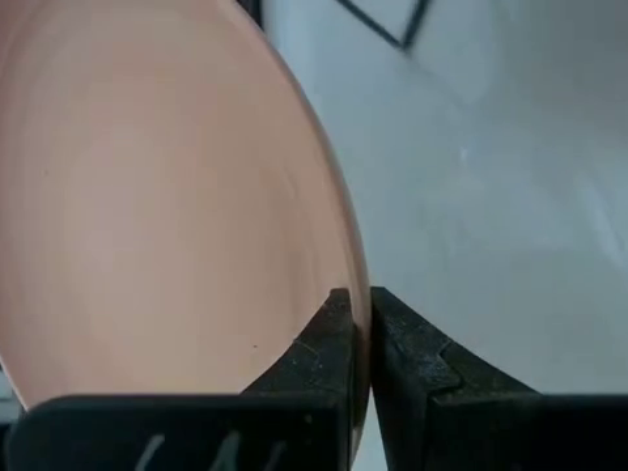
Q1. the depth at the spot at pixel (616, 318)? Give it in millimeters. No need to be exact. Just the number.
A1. 187

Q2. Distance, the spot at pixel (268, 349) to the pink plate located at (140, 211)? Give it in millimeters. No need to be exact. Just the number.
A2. 70

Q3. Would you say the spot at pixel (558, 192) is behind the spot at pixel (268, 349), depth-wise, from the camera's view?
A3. Yes.

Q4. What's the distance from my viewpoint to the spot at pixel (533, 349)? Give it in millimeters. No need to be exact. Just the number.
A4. 210

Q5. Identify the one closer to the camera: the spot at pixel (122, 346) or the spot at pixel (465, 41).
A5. spot at pixel (122, 346)

